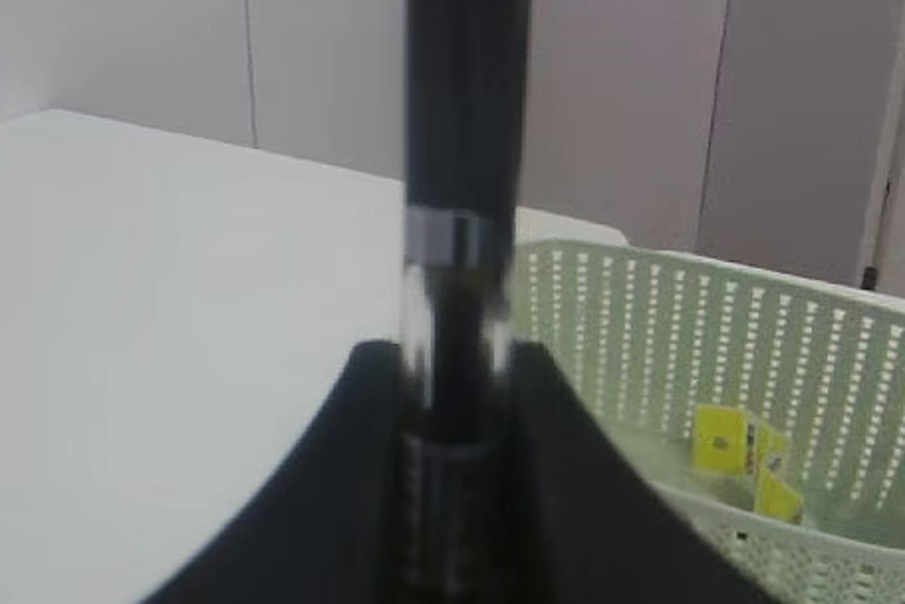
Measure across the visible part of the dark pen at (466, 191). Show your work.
Actual size ~ 1.0 cm
Opposite edges: (406, 189), (517, 193)
Apparent size = sqrt((517 - 406)**2 + (193 - 189)**2) = 111 px
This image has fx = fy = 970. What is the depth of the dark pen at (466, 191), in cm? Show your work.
Depth = focal length * actual size / apparent size = 970 * 1.0 / 111 = 8.7 cm
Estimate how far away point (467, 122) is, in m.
0.084
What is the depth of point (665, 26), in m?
1.718
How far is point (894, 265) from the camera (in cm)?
151.3
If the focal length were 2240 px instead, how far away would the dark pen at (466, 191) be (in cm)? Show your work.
Depth = focal length * actual size / apparent size = 2240 * 1.0 / 111 = 20.2 cm
